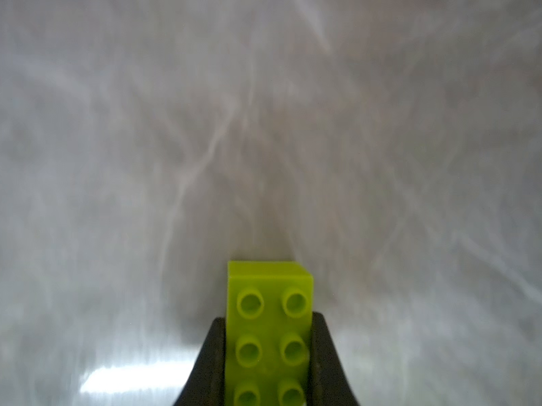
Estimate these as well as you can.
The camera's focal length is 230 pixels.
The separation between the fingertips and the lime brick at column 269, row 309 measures 0.023 m.
